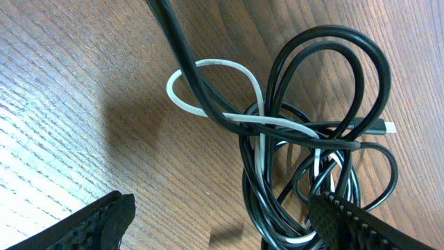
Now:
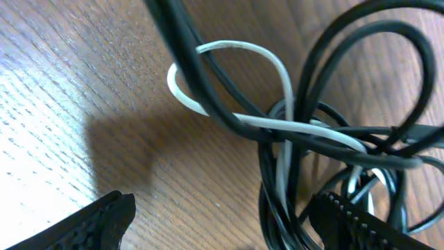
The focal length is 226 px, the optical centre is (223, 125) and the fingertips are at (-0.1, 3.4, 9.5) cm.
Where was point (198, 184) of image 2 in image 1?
[190, 175]
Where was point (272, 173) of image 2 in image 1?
[252, 161]
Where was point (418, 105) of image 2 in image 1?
[354, 105]
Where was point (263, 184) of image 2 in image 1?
[245, 169]
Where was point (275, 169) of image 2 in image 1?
[253, 158]
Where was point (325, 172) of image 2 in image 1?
[296, 162]
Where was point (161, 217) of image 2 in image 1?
[160, 204]
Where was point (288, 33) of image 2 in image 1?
[257, 49]
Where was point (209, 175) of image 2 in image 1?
[198, 168]
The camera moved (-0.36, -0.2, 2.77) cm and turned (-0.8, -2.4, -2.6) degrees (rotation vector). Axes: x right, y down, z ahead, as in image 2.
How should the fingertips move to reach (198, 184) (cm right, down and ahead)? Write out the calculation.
Same point in image 1: (190, 175)
Lens distortion: small
Corrected for the turn = (190, 175) rotated by (0.8, 2.4, 2.6) degrees = (198, 170)
Disparity in y = 170 - 184 = -14 px
Pixels from centre = 170 - 125 = 45 px
Depth = (focal length · move down - pixels from centre · move ahead) / disparity = (226 · (-0.2) - 45 · 2.77) / (-14) = (-45.2 - 124.65) / (-14) = -169.85 / (-14) = 12.1 cm
Right of the camera = (x - centre x) · depth / focal length = (198 - 223) · 12.1 / 226 = -1.3 cm
Down from the camera = (y - centre y) · depth / focal length = (184 - 125) · 12.1 / 226 = 3.2 cm
Offset = (right, down, depth) - fingertips = (-1.3, 3.2, 12.1) - (-0.1, 3.4, 9.5) = (-1.2, -0.2, 2.6) cm
Is that point where the fingertips would close? no
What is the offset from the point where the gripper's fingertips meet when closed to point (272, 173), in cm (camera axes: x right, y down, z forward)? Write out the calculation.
Same point in image 1: (252, 161)
Lens distortion: small, but there's too little parallax to triangulate reliably
Depth by eye ≈ 11.5 cm
Right of the camera = (x - centre x) · depth / focal length = (272 - 223) · 11.5 / 226 = 2.5 cm
Down from the camera = (y - centre y) · depth / focal length = (173 - 125) · 11.5 / 226 = 2.4 cm
Offset = (right, down, depth) - fingertips = (2.5, 2.4, 11.5) - (-0.1, 3.4, 9.5) = (2.6, -1.0, 2.0) cm
Is that point where the fingertips would close? no
